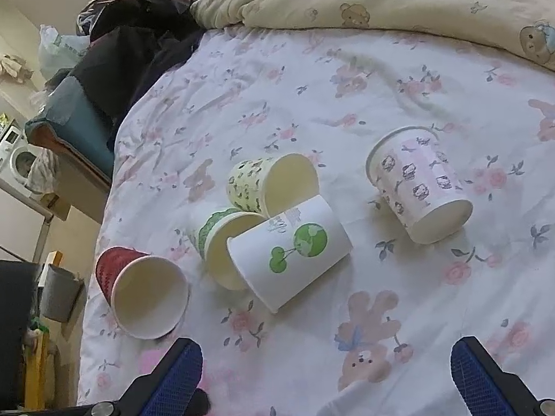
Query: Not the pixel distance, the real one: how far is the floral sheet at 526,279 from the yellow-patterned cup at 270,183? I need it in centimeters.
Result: 21.8
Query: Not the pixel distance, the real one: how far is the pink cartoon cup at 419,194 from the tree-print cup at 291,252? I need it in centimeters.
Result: 9.9
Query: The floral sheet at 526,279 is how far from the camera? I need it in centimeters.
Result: 20.3
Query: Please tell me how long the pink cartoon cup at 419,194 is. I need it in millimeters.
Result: 90
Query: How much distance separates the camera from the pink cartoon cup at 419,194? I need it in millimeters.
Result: 217
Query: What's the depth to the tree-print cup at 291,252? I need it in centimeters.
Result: 23.4
